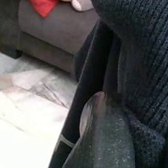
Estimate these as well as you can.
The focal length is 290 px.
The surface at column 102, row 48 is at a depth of 10.7 centimetres.
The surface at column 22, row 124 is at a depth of 131.1 centimetres.
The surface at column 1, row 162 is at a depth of 112.8 centimetres.
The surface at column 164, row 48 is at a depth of 6.7 centimetres.
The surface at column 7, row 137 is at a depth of 123.1 centimetres.
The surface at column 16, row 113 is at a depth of 136.0 centimetres.
